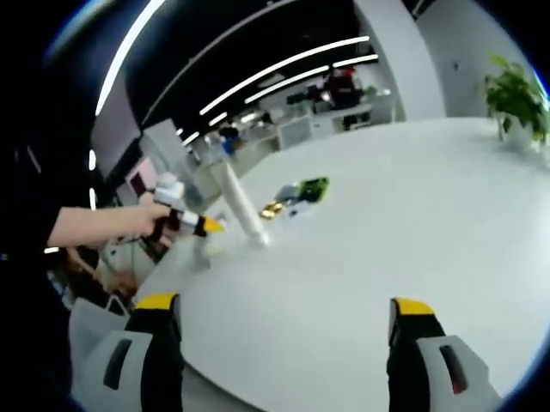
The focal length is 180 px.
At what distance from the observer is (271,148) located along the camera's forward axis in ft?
8.754

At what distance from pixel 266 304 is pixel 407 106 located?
289.1 centimetres

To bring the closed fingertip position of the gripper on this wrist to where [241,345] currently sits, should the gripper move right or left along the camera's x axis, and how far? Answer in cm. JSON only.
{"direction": "left", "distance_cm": 7.3}

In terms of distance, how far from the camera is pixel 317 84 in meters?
3.776

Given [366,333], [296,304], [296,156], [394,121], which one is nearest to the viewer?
[366,333]

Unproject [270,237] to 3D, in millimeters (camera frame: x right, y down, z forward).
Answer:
(-34, 48, 388)

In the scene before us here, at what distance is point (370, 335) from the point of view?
151mm

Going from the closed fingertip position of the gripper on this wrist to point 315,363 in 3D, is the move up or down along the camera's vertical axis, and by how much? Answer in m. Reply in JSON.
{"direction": "down", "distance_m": 0.107}

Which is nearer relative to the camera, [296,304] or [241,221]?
[296,304]

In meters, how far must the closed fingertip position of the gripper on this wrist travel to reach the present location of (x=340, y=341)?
0.103

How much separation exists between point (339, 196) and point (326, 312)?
0.274m

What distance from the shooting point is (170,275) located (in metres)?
0.425

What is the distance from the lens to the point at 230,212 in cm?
61.3

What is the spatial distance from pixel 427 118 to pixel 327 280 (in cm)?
292.1

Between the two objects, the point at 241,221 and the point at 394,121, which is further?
the point at 394,121

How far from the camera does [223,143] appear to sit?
293.5 centimetres

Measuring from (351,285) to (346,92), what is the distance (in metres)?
4.082

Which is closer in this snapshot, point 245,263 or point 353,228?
point 353,228

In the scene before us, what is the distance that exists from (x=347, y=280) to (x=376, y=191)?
0.227 meters

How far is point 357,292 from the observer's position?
0.205m

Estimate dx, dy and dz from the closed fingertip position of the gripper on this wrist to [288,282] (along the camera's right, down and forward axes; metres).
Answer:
(-0.008, 0.049, 0.139)

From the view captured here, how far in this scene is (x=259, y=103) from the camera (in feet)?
14.577

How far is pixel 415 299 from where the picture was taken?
0.516 feet

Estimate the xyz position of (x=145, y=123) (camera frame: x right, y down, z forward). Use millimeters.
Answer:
(-3641, -2378, 3213)

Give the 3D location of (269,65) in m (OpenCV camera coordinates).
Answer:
(-0.451, -3.964, 3.625)

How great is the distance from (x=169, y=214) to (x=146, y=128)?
4.977 metres

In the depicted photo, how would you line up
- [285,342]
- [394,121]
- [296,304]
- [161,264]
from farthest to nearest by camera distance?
[394,121] > [161,264] > [296,304] > [285,342]
